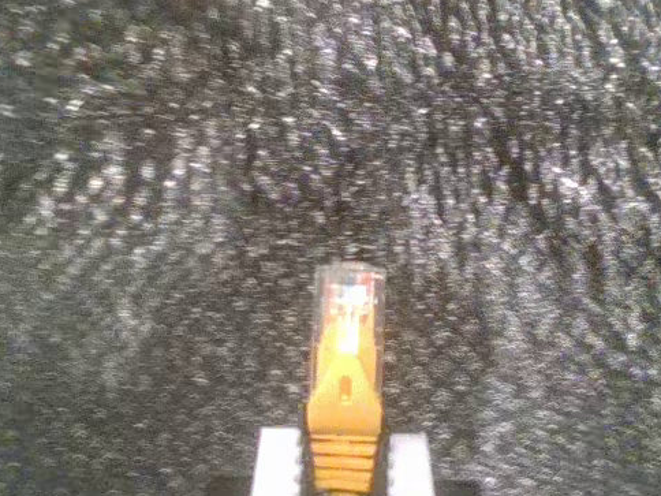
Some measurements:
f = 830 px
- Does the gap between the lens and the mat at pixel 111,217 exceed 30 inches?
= No.
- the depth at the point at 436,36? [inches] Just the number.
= 12.4
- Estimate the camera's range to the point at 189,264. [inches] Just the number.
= 12.4
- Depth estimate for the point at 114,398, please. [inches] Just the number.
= 12.3
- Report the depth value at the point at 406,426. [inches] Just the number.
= 12.3
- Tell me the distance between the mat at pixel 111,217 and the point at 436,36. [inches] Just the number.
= 5.5
